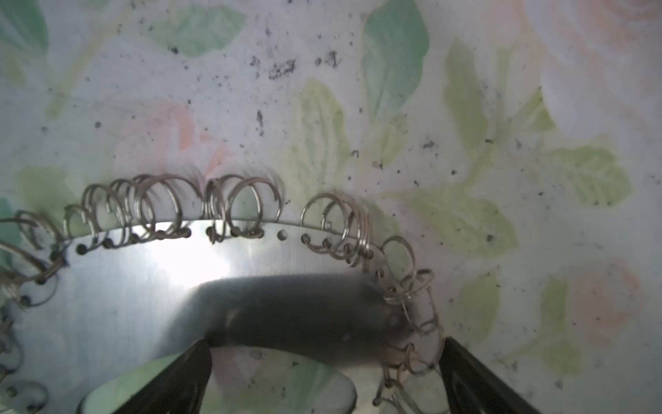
The camera sees the point at (276,179) at a depth of 99 millimetres.
Seen from the camera, the point at (376,268) lies at a depth of 106 millimetres.
A string stretched from the point at (532,348) to the point at (249,176) would measure 160 millimetres.
The point at (532,348) is at a depth of 117 millimetres.
